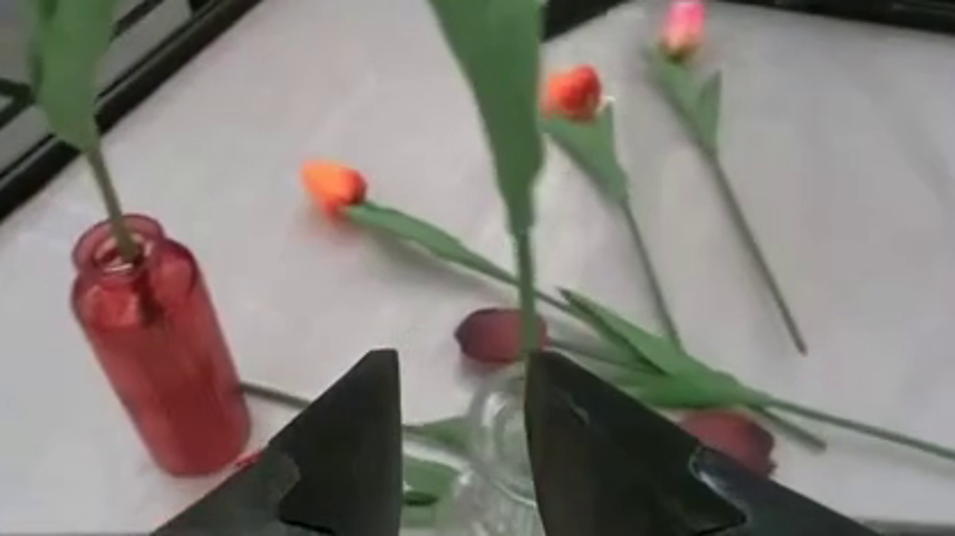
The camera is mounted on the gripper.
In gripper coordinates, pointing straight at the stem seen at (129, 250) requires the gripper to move down.
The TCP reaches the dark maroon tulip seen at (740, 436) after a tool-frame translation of 5.7 inches right, 5.2 inches down and 7.3 inches forward.
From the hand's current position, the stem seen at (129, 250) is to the left.
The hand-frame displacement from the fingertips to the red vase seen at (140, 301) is 4.2 inches left, 2.2 inches down and 6.4 inches forward.
